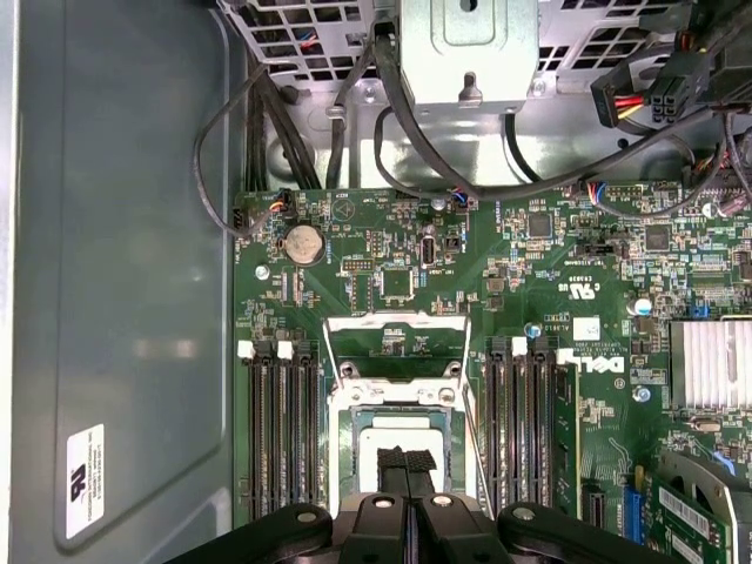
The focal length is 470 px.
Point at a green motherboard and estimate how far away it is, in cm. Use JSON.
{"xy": [568, 293], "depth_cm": 23.7}
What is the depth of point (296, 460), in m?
0.244
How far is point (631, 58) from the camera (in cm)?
22.3
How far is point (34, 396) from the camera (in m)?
0.123
